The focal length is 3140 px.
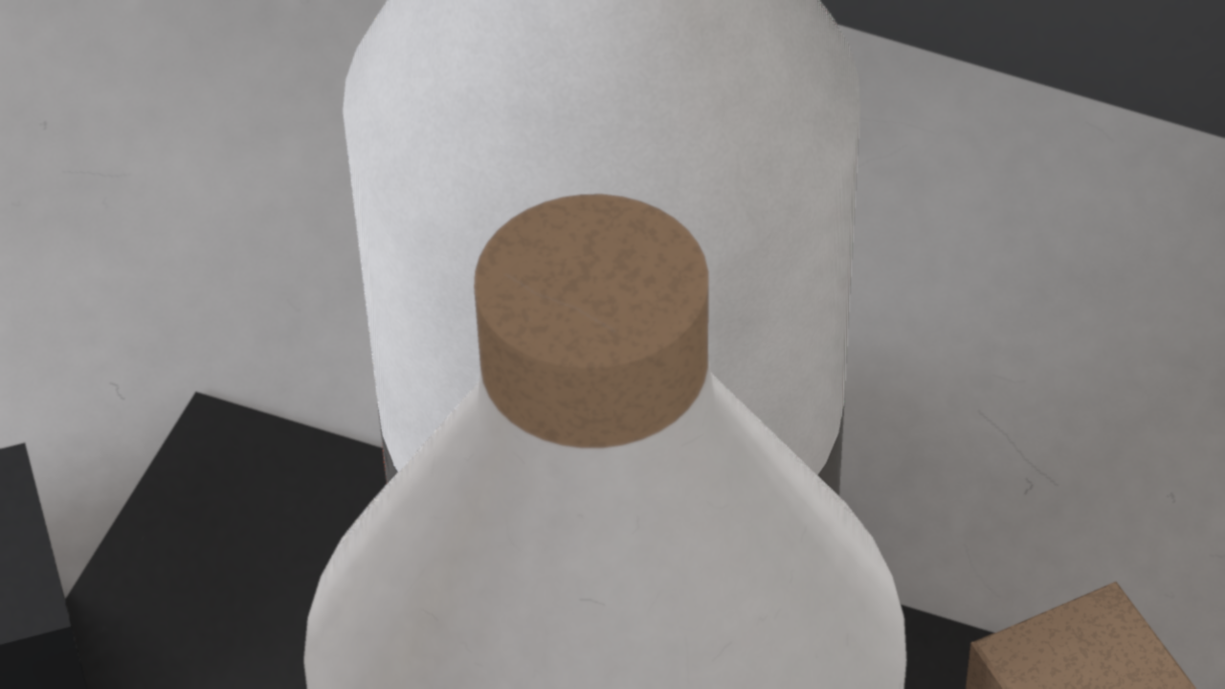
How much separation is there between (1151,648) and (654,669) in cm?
24.9

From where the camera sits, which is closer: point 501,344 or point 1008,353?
point 501,344

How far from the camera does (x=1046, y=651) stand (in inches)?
25.36

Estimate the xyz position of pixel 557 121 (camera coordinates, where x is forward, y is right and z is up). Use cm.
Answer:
(49.6, -0.9, 3.5)

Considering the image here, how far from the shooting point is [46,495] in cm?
78.0

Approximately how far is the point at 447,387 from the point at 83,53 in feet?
1.23

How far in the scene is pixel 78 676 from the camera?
27.42 inches

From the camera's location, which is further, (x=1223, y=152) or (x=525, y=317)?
(x=1223, y=152)

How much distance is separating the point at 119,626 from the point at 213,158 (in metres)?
0.16

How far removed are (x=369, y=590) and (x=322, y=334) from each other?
14.82 inches

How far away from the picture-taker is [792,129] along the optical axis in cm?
51.1

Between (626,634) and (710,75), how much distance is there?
4.57 inches

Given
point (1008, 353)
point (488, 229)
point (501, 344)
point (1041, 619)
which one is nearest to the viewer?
point (501, 344)

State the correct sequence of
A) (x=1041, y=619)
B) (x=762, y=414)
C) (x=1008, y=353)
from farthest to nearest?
(x=1008, y=353)
(x=1041, y=619)
(x=762, y=414)

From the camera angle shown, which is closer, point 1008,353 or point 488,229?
point 488,229

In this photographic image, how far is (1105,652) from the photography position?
2.112 feet

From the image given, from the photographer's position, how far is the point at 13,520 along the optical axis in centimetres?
70.2

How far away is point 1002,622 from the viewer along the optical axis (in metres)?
0.75

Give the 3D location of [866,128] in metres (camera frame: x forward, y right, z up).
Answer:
(0.858, 0.069, 0.059)

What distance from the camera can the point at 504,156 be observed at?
501 mm

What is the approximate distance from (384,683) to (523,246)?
0.07 metres

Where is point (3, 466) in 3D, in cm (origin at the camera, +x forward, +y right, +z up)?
(71.3, -13.8, -2.8)

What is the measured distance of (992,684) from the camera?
644mm
